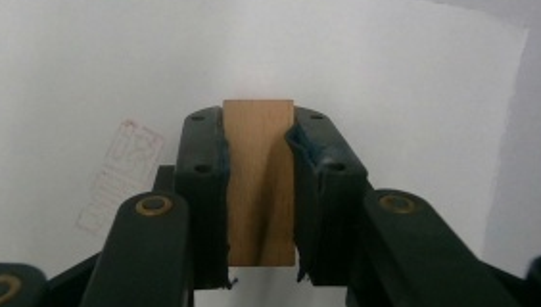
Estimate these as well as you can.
### Looking at this photo, what's the depth of the sheet located at 64,64?
10.6 centimeters

### Looking at this photo, what's the depth of the wooden stamp block located at 259,179?
9.8 centimeters

### Looking at this photo, what's the depth of the spot at 365,68?
11.4 centimeters

### Looking at this photo, what's the depth of the spot at 125,185?
10.8 centimeters

### Looking at this photo, what's the depth of the spot at 108,96?
10.7 centimeters

### Looking at this photo, what's the depth of the spot at 392,35?
11.5 centimeters

### Camera-to-spot at 273,33 range?
11.1 centimeters

### Distance from the spot at 352,304 to the wooden stamp block located at 259,179?
3.4 centimeters

